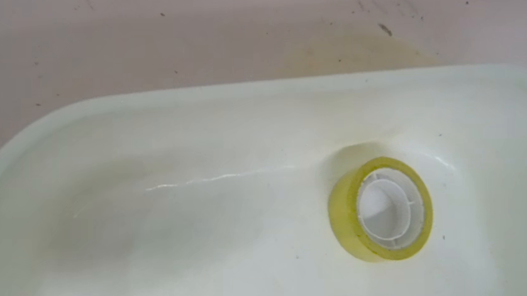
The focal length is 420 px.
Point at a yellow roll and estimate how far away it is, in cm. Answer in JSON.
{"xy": [399, 186], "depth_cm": 21.4}
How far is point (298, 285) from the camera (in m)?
0.197
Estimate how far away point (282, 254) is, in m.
0.197
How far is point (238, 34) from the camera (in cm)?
20.9
